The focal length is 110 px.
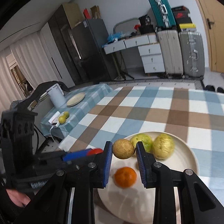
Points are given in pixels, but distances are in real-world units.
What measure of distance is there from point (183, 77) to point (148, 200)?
5.570ft

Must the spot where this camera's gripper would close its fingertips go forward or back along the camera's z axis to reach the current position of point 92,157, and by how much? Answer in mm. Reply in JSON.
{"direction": "forward", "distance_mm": 27}

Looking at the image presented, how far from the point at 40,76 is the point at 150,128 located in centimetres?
355.3

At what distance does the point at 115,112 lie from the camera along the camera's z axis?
391 mm

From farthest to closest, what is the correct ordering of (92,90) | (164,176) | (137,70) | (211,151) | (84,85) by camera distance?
(84,85) > (137,70) > (92,90) > (211,151) > (164,176)

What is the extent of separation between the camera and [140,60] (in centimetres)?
194.8

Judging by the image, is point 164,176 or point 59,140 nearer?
point 164,176

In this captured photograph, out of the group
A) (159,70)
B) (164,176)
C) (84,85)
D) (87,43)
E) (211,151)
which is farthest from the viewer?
(84,85)

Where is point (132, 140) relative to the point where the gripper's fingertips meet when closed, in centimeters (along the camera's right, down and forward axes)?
(2.5, 1.3, 8.0)

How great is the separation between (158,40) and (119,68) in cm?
106.2

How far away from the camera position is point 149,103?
0.360 meters

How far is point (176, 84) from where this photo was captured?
1.252 meters

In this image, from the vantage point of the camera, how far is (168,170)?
65mm

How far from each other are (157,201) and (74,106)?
87.5 centimetres

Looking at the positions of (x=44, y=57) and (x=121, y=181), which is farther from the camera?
(x=44, y=57)

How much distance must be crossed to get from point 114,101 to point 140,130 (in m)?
0.215

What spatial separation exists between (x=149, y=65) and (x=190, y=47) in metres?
0.748

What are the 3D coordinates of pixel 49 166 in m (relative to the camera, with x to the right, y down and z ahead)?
(-0.091, 0.074, 0.116)

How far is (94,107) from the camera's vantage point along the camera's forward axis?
0.493 meters

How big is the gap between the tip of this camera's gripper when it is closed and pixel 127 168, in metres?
0.076

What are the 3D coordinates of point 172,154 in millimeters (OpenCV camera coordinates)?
(126, 88, 182)

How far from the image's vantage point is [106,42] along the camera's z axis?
182.2cm

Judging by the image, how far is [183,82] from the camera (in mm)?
1244

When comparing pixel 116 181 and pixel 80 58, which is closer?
pixel 116 181

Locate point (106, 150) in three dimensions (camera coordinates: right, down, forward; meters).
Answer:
(-0.006, 0.039, 0.102)

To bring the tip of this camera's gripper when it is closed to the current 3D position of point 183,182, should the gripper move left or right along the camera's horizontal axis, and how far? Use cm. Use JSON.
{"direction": "right", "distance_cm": 3.8}

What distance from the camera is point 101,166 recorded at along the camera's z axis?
3.05 inches
